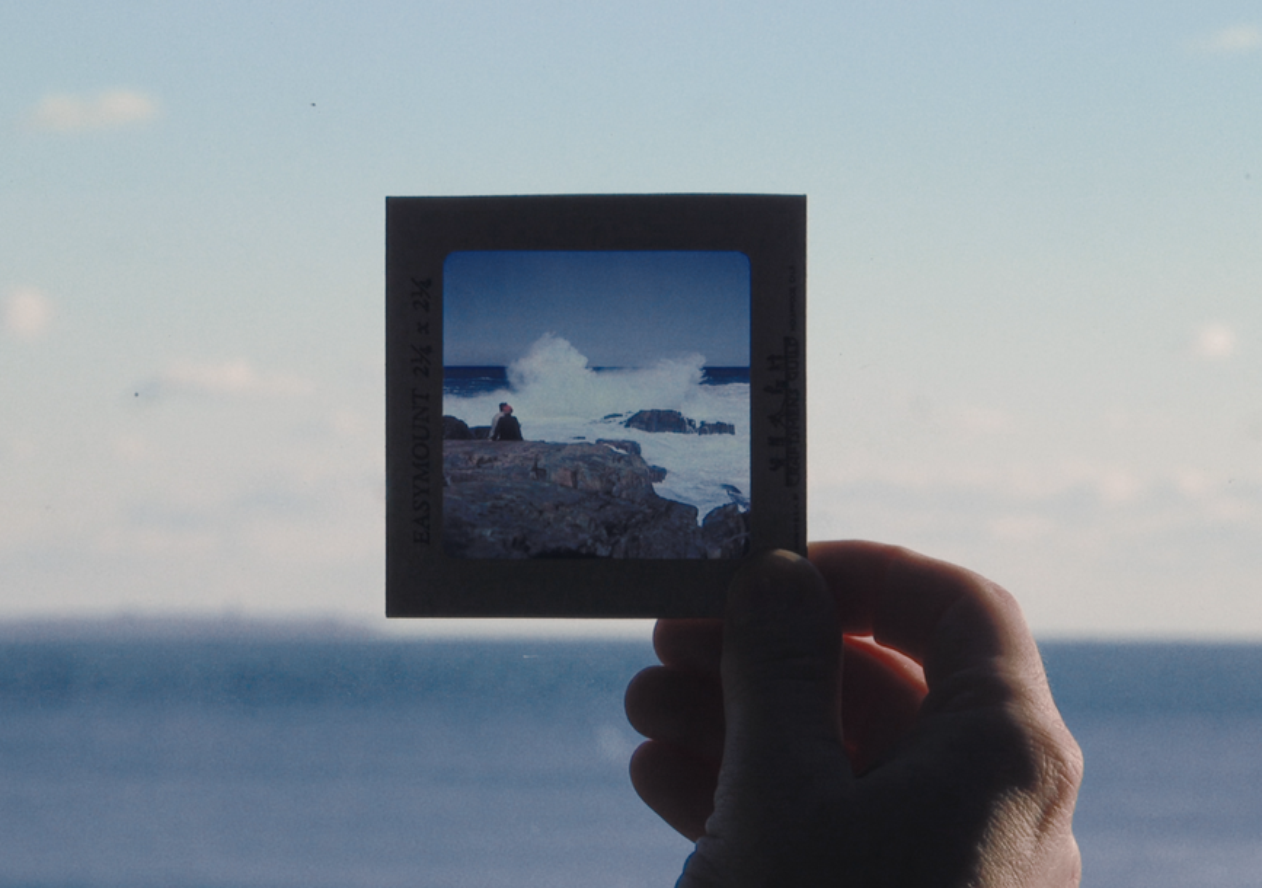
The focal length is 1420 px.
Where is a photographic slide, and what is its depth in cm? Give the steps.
Pixel: (590, 399)
Edges: (392, 615), (779, 198)
Size in the image = √((779 - 392)² + (615 - 198)²) = 569 px
Physical size ≈ 9.5 cm
Depth = focal length × physical size / size in the image = 1420 × 9.5 / 569 = 23.7 cm
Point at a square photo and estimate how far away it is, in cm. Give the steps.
Pixel: (596, 405)
Edges: (569, 251), (622, 556)
Size in the image = √((622 - 569)² + (556 - 251)²) = 310 px
Physical size ≈ 5.2 cm
Depth = focal length × physical size / size in the image = 1420 × 5.2 / 310 = 23.8 cm
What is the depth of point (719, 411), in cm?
23.8
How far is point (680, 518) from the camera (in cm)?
23.7
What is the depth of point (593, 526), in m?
0.24
